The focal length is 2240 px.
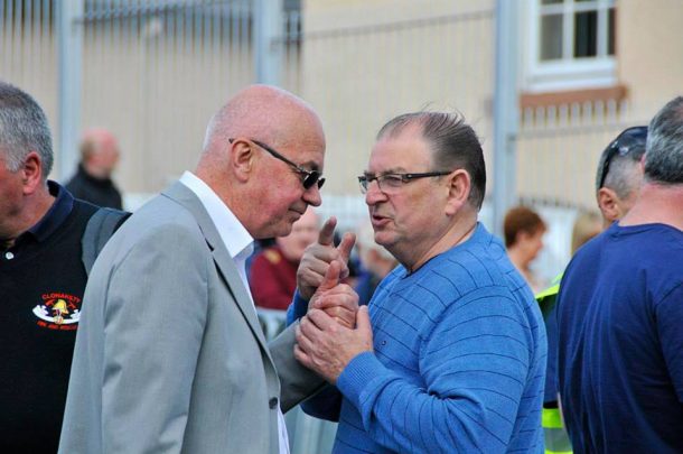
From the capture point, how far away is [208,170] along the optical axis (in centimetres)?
568

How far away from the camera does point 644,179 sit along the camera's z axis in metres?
6.43

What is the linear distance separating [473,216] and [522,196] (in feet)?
28.6

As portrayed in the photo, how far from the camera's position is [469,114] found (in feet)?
61.3

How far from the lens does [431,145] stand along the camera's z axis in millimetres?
5830

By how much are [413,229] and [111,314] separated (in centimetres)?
102

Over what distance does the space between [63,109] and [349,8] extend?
4.31m

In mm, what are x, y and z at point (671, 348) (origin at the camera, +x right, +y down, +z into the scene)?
(873, 320, 5934)

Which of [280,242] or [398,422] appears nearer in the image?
[398,422]

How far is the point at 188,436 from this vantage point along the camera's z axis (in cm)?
521

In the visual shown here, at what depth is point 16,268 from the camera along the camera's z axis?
6.46 m

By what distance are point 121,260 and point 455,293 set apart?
0.89 meters

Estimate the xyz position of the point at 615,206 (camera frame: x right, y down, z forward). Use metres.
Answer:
(1.00, -0.07, 8.17)

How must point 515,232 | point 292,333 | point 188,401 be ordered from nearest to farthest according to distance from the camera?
point 188,401, point 292,333, point 515,232

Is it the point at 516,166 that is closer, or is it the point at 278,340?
the point at 278,340

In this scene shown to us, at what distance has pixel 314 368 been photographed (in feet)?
19.2

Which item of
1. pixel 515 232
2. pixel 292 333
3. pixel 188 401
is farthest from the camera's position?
pixel 515 232

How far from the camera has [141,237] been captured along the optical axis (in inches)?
204

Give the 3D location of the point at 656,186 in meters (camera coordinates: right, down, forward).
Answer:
(0.89, -0.11, 6.37)

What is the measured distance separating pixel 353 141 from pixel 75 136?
260 centimetres

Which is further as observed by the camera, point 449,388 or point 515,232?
point 515,232

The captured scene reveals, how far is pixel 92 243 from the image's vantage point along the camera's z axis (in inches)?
258

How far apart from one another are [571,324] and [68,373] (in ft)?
5.22
